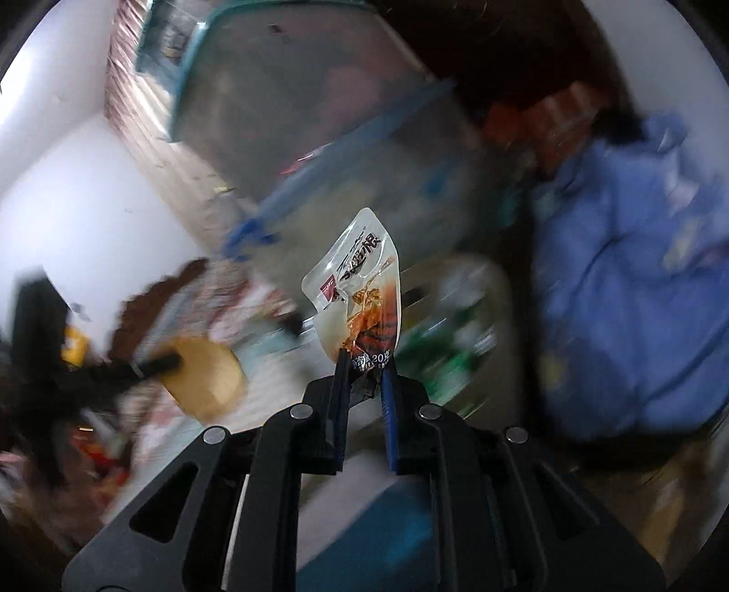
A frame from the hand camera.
nearest to cam (point 456,227|point 163,196) - point 456,227
depth to point 516,157 - 718mm
depth at point 434,114 - 469mm
deeper object, point 413,365 vs point 489,170 - point 489,170
Distance (point 516,157, point 489,170) - 163mm
point 136,196 z distance from camera - 1904mm
distance point 163,196 to point 456,227 - 2745mm
